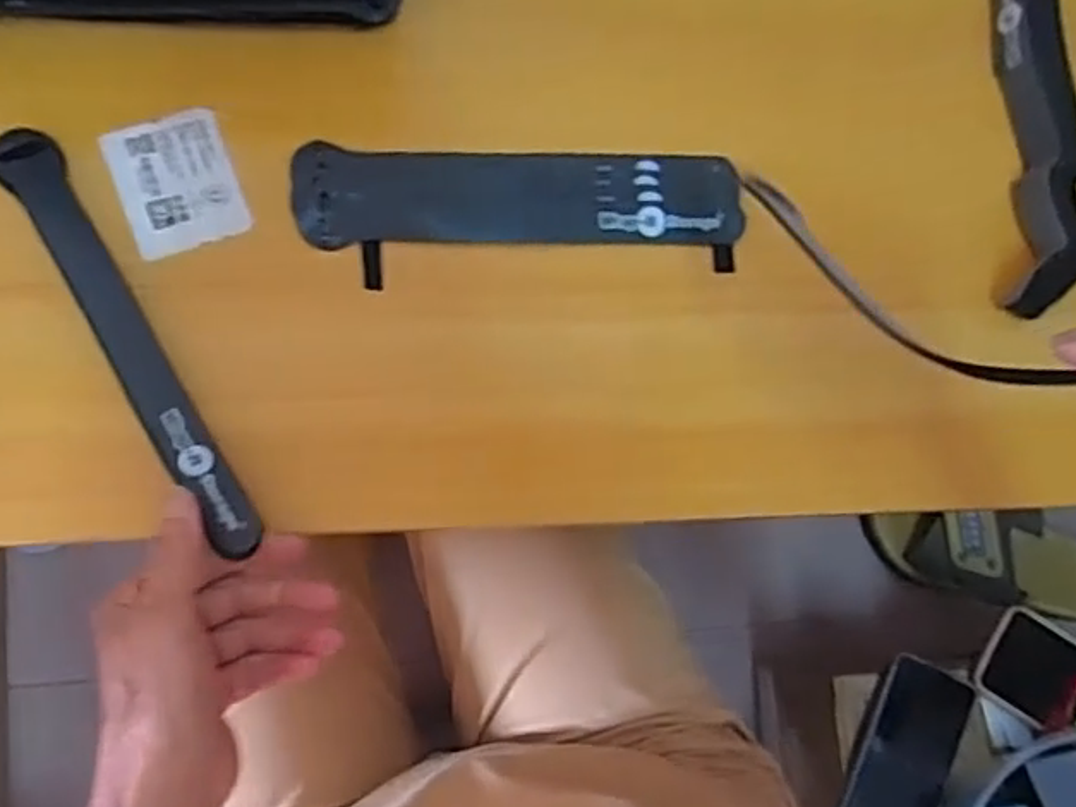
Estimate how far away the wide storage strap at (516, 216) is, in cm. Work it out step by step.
Endpoints: (292, 213), (743, 231)
Real span ~ 20.2 cm
Apparent span = sqrt((743 - 292)**2 + (231 - 213)**2) = 451 px
Focal length ~ 960 px
Distance = focal length * real span / apparent span = 960 * 20.2 / 451 = 43.0 cm
